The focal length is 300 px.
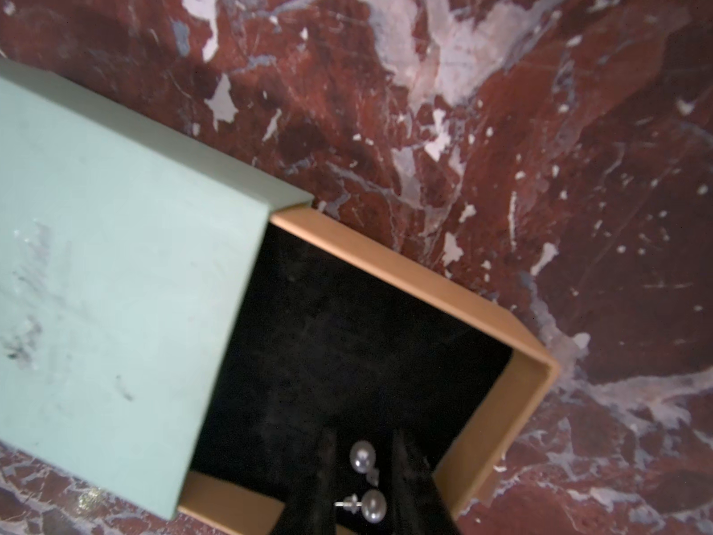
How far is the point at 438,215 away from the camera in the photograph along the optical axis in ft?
0.31

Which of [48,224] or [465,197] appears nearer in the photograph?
[48,224]

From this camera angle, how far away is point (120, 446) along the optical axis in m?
0.08

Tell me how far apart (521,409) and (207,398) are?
0.08 m

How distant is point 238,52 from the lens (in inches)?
3.53

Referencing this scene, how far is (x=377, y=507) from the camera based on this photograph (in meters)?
0.09

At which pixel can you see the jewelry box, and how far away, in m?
(82, 278), 0.072 m

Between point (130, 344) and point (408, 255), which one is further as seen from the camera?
point (408, 255)

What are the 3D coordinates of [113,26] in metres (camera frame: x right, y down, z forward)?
(-0.073, -0.068, 0.092)

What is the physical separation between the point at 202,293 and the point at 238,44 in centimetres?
7.0

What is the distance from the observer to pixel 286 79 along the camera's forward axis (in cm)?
9.0

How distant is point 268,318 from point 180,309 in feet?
0.07

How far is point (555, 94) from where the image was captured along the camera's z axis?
82mm

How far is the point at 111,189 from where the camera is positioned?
0.07 m

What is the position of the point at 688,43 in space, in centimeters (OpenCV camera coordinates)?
(8.5, -5.4, 7.6)

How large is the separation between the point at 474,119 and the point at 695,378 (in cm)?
10.6

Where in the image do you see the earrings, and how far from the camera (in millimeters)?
(374, 505), 92 millimeters

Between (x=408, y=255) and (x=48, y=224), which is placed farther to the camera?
(x=408, y=255)

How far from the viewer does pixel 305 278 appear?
0.08 metres
